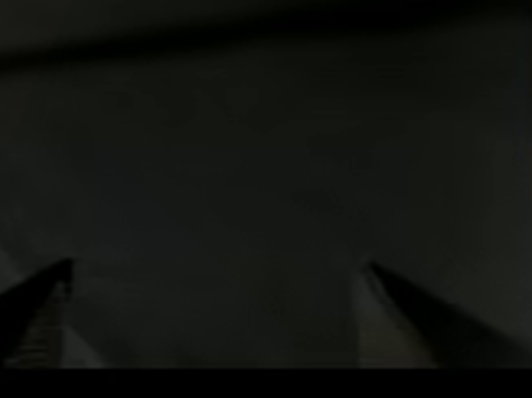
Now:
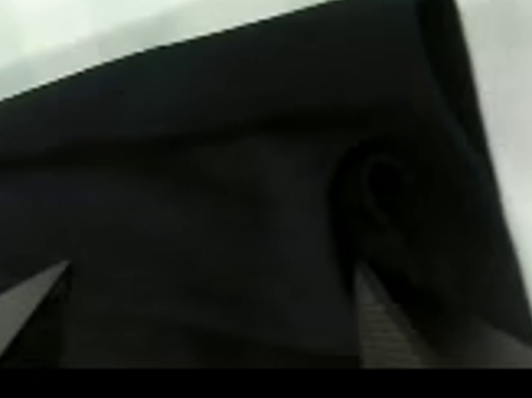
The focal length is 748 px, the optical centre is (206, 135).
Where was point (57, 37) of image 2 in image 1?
out of view
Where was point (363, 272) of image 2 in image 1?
on the gripper
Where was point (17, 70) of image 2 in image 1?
out of view
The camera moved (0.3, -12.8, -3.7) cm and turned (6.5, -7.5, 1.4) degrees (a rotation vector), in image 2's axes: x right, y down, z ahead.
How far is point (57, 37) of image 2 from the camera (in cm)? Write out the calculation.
Same point in image 1: out of view, so can't triangulate
Estimated depth ≈ 26.1 cm
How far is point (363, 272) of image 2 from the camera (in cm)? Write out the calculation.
Same point in image 1: it moves with the camera, so can't triangulate
Estimated depth ≈ 18.6 cm
